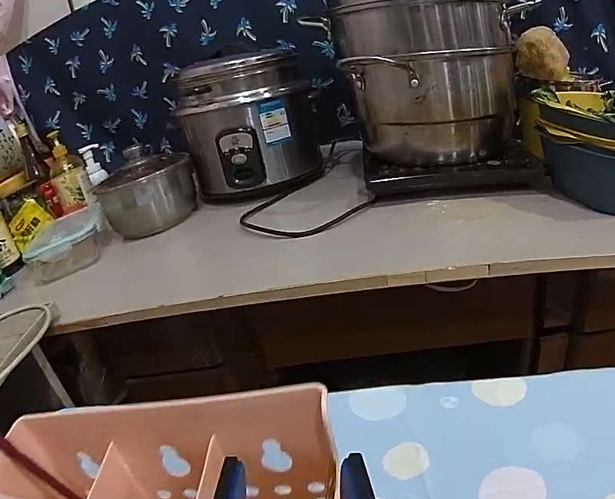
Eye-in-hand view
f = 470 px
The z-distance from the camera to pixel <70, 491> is 8.9 in.
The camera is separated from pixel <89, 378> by 28.5 in.
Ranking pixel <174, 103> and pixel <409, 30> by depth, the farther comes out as pixel <174, 103>.
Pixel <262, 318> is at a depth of 26.0 in.
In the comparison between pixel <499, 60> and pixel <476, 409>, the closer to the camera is pixel <476, 409>.
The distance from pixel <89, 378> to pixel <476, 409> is 25.4 in.
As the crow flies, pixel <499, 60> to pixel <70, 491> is 28.2 in.
